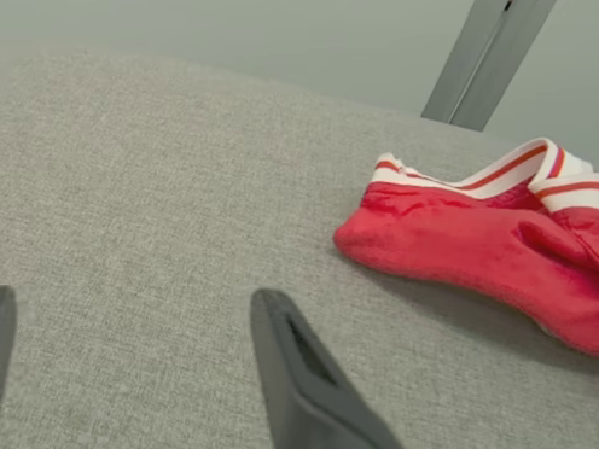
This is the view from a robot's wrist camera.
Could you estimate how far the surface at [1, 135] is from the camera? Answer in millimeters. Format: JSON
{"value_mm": 289}
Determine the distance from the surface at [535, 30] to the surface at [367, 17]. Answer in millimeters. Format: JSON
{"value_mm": 170}
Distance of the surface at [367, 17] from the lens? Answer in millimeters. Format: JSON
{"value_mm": 729}
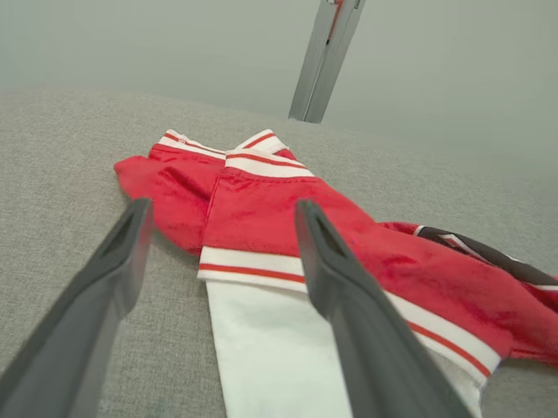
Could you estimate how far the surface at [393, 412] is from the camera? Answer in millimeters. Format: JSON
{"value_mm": 62}
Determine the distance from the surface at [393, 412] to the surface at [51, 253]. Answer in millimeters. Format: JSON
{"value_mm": 202}
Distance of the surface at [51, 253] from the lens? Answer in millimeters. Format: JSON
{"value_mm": 192}
